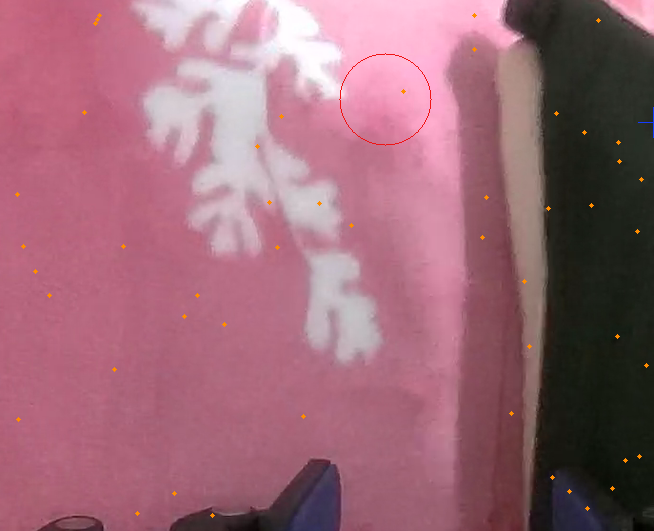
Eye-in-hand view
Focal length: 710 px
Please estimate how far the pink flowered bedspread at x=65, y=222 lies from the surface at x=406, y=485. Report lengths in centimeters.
12.0
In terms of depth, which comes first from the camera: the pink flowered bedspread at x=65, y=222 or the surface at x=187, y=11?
pink flowered bedspread at x=65, y=222
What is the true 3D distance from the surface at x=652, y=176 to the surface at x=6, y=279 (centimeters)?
20.9
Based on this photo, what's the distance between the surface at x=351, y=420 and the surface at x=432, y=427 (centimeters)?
3.0
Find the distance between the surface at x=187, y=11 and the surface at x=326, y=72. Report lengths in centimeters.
5.2
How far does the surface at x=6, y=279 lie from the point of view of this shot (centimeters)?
15.4
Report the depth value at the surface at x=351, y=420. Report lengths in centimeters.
19.7
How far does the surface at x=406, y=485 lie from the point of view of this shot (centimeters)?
20.0
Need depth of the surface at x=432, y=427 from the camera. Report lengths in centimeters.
21.2
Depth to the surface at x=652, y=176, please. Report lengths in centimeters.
23.4
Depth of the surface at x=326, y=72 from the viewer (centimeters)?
23.4
